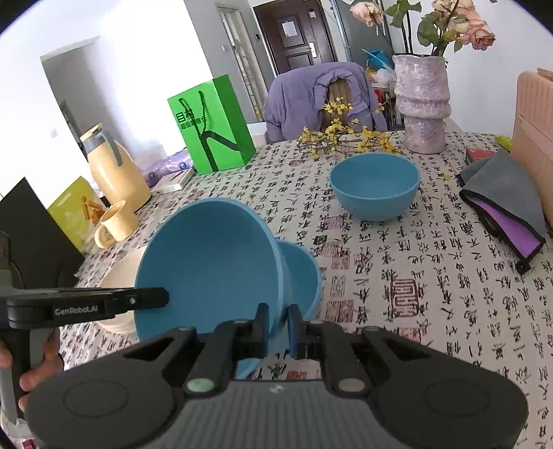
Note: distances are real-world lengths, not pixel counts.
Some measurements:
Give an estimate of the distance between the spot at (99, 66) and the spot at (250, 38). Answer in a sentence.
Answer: The actual distance between the spot at (99, 66) and the spot at (250, 38) is close to 2.41 meters.
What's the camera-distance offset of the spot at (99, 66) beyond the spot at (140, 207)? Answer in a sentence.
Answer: From the viewpoint, the spot at (99, 66) is farther than the spot at (140, 207) by approximately 1.51 meters.
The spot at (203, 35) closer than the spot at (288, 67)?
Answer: yes
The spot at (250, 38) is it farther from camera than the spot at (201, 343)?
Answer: yes
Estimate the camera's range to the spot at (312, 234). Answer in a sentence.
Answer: The distance between the lens and the spot at (312, 234) is 0.42 meters.
